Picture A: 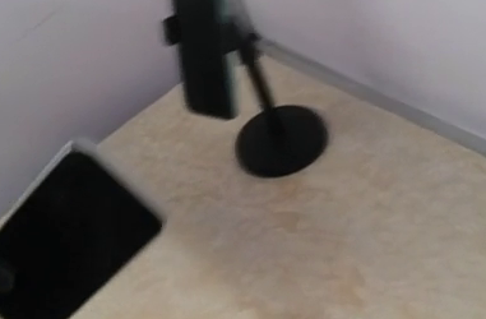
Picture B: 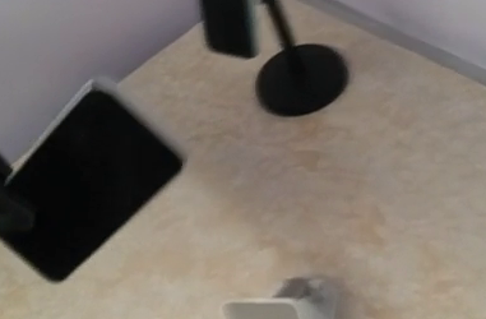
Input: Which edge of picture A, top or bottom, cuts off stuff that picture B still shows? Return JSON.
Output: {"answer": "bottom"}
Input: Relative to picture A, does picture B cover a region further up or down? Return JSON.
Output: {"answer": "down"}
